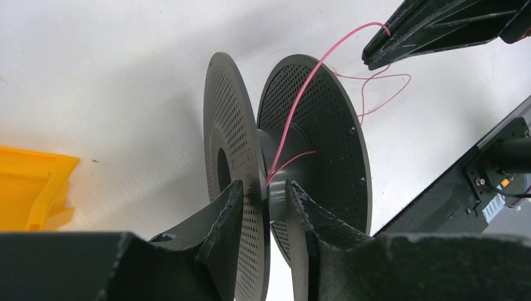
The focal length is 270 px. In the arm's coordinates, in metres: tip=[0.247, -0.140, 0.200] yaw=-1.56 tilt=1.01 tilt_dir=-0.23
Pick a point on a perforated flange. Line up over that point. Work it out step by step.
Perforated flange: pixel (233, 152)
Going straight down, the gripper lands at: (213, 182)
Offset right in the image ≈ -0.014 m (as if seen from straight overhead; perspective puts the point's pixel right of the landing spot)
Offset up in the image ≈ 0.020 m
Image right, in the arm's axes = (cos(yaw), sin(yaw)) = (cos(-1.56), sin(-1.56)) = (0.011, -1.000)
Image up, in the arm's axes = (-sin(yaw), cos(yaw)) = (1.000, 0.011)
Move = offset right · image right + offset up · image up = -0.014 · (0.011, -1.000) + 0.020 · (1.000, 0.011) = (0.020, 0.014) m
New position = tip + move = (0.247, -0.140) + (0.020, 0.014) = (0.267, -0.126) m
Distance to move = √(0.020² + 0.014²) = 0.024 m
Lined up before moving (within 0.02 m)? 0.024 ≥ 0.02, so no
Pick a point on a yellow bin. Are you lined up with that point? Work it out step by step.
Yellow bin: pixel (36, 172)
Going straight down, the gripper lands at: (213, 182)
Offset right in the image ≈ -0.155 m
Offset up in the image ≈ 0.010 m
Image right, in the arm's axes = (cos(yaw), sin(yaw)) = (cos(-1.56), sin(-1.56)) = (0.011, -1.000)
Image up, in the arm's axes = (-sin(yaw), cos(yaw)) = (1.000, 0.011)
Move = offset right · image right + offset up · image up = -0.155 · (0.011, -1.000) + 0.010 · (1.000, 0.011) = (0.008, 0.155) m
New position = tip + move = (0.247, -0.140) + (0.008, 0.155) = (0.255, 0.015) m
Distance to move = √(0.008² + 0.155²) = 0.155 m
Lined up (within 0.02 m)? 0.155 ≥ 0.02, so no
